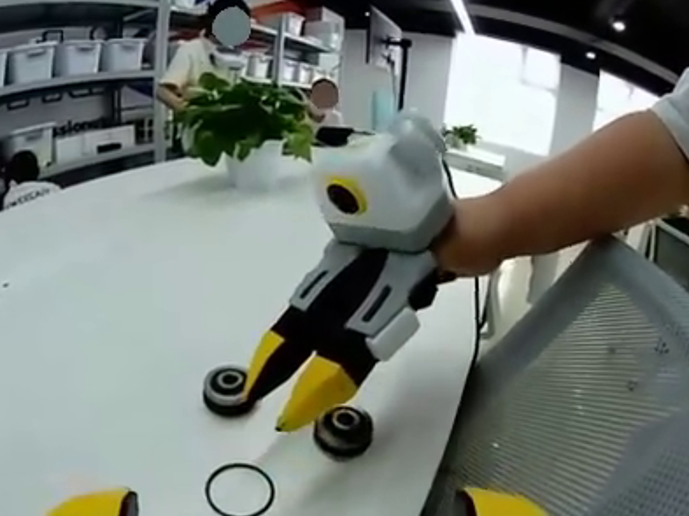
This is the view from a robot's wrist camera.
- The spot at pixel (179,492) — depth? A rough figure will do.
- Roughly 18 cm from the viewpoint.
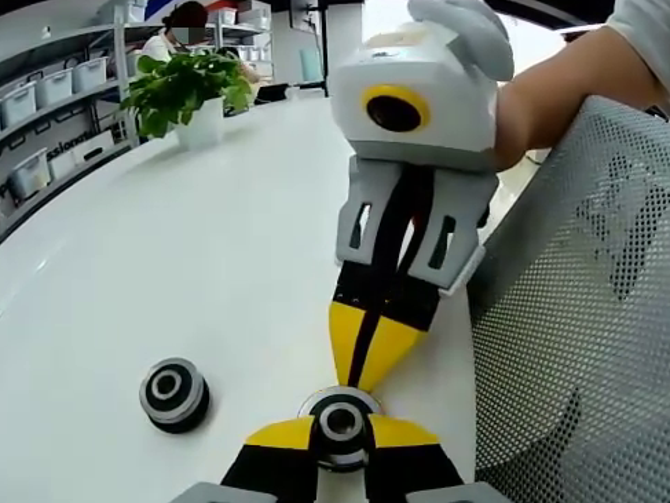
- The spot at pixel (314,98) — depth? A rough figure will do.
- Roughly 159 cm from the viewpoint.
